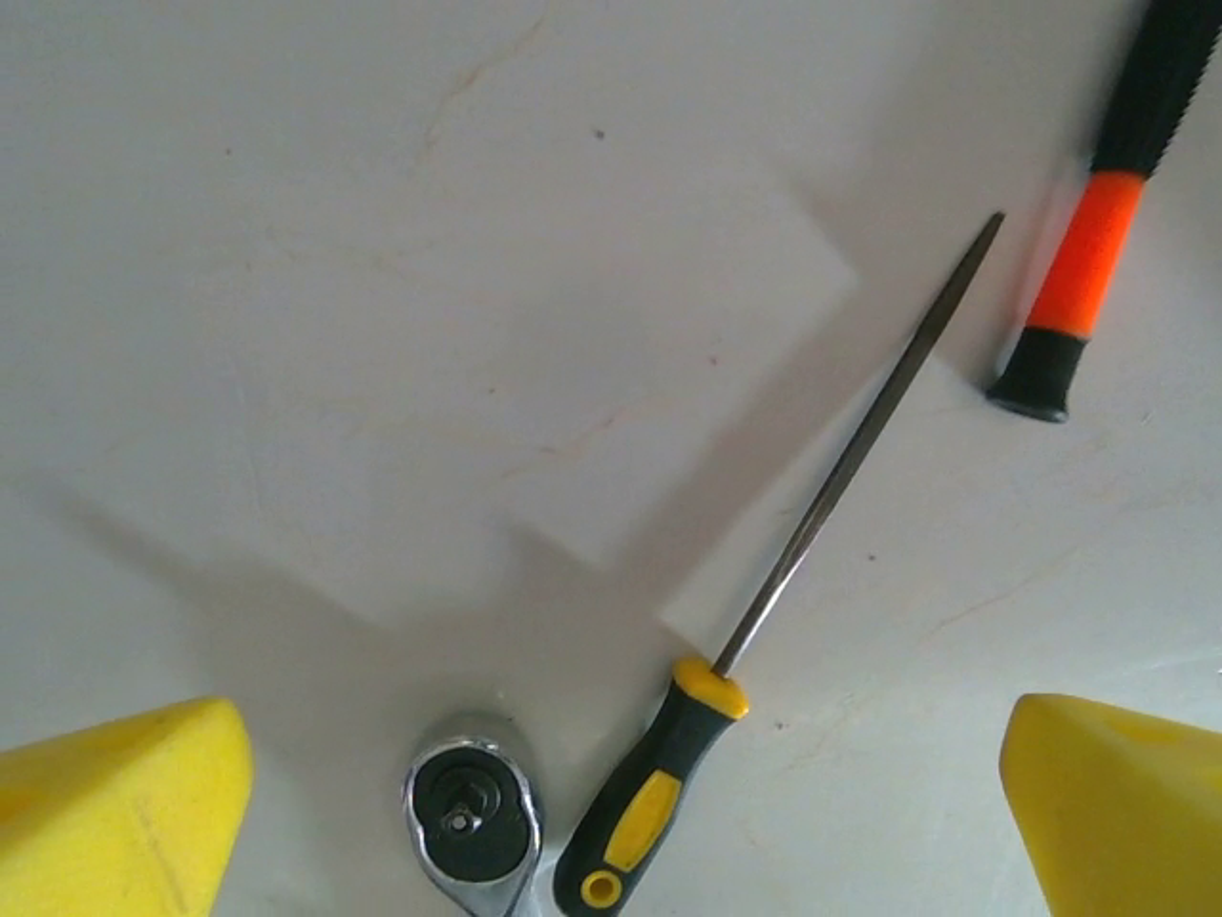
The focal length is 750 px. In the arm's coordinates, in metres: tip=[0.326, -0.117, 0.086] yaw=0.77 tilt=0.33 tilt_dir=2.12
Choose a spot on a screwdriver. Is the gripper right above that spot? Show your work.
Screwdriver: at (631, 816)
Where the gripper would land: (599, 582)
Gap right in the image ≈ 0.005 m
Gap up in the image ≈ -0.047 m
Image right, in the arm's axes = (cos(yaw), sin(yaw)) = (cos(0.77), sin(0.77)) = (0.718, 0.696)
Image up, in the arm's axes = (-sin(yaw), cos(yaw)) = (-0.696, 0.718)
Move = gap right × image right + gap up × image up = 0.005 × (0.718, 0.696) + (-0.047) × (-0.696, 0.718) = (0.036, -0.030) m
Goal = tip + move = (0.326, -0.117) + (0.036, -0.030) = (0.362, -0.147) m
Distance to move = √(0.036² + (-0.030)²) = 0.047 m
Lined up (within 0.02 m)? 0.047 ≥ 0.02, so no
